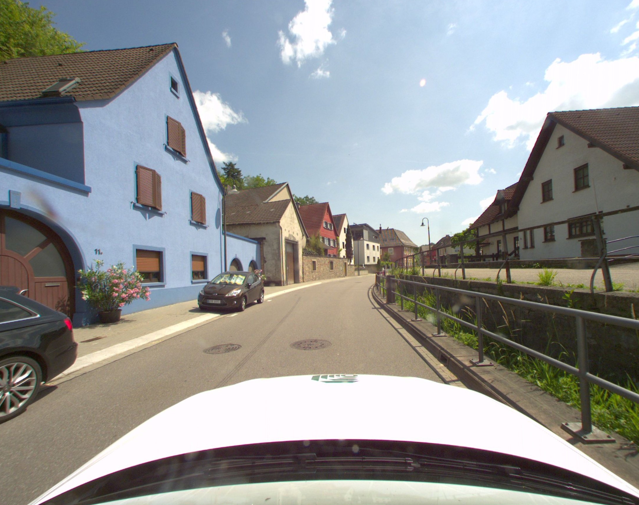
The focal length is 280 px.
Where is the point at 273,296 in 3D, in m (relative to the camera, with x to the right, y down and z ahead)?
(-2.64, 2.55, 16.42)

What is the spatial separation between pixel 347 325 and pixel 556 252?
17.1 meters

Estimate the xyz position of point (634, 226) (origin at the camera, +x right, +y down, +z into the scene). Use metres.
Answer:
(14.34, -1.15, 12.39)

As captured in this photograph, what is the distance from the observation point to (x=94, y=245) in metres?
8.94

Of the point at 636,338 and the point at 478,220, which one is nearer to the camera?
the point at 636,338

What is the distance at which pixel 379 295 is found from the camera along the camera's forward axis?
47.1 ft

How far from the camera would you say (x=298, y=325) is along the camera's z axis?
7.66m

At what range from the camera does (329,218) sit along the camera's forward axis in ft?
149

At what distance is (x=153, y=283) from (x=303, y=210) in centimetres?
3538

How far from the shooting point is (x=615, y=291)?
3318 mm

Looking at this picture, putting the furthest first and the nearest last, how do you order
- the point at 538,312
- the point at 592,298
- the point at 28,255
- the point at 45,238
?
the point at 45,238 → the point at 28,255 → the point at 538,312 → the point at 592,298

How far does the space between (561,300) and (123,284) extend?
10.8 meters

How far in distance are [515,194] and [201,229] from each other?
21.3 meters

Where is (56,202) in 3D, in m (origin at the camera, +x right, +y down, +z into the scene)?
(-6.94, -1.29, 7.90)

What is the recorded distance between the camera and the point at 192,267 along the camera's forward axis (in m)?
14.5

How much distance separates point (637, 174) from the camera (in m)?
12.3

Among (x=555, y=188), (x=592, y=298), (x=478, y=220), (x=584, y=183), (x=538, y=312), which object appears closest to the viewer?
(x=592, y=298)

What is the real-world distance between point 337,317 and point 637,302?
274 inches

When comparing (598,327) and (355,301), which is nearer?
(598,327)

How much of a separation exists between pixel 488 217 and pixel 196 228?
24.9 m

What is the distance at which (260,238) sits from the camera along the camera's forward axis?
25102mm

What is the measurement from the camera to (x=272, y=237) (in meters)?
24.9

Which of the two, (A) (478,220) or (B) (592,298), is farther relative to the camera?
(A) (478,220)
